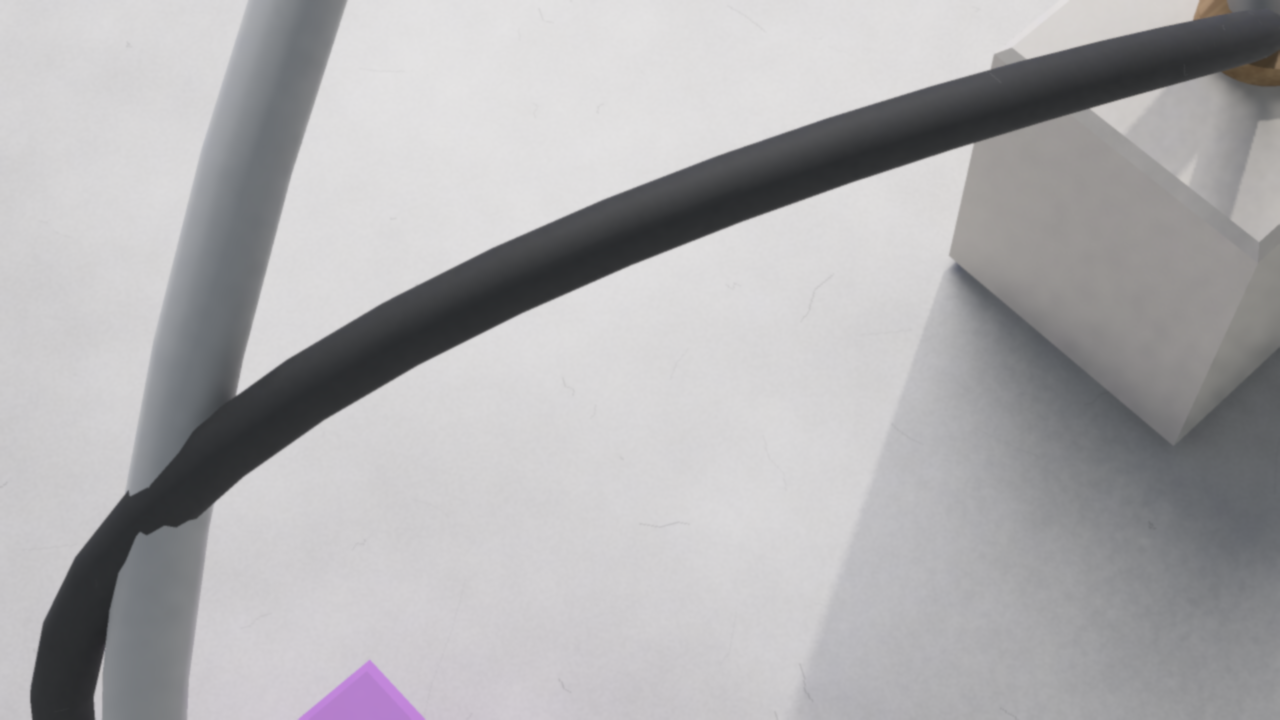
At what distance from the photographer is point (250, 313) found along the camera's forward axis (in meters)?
0.24

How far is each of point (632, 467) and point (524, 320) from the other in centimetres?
3.9

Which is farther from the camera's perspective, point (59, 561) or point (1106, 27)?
point (59, 561)

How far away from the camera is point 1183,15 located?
14.96 inches

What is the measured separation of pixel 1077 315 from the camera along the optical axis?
41.2 centimetres

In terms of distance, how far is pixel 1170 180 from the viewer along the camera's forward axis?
1.194 ft

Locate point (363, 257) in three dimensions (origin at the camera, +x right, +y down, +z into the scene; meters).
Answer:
(-0.056, -0.021, 0.439)

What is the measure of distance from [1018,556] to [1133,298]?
2.08 inches

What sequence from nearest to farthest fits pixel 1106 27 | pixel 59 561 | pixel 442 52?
pixel 1106 27 → pixel 59 561 → pixel 442 52

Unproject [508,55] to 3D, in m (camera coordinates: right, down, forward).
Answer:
(-0.028, -0.065, 0.464)

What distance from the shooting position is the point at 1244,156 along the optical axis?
0.36 meters

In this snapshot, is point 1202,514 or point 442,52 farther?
point 442,52

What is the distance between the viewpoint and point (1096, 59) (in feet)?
0.89

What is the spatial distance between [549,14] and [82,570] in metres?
0.24

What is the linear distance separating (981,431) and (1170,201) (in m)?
0.07

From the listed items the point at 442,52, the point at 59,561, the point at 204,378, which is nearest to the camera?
the point at 204,378

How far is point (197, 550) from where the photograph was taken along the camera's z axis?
0.827 feet

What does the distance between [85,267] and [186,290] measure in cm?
20.8

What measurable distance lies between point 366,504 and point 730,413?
0.236 feet

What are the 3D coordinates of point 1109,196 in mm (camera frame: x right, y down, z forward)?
(82, -28, 379)

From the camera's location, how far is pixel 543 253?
0.24 meters

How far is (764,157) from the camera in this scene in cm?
24.3

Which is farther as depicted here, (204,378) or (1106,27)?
(1106,27)
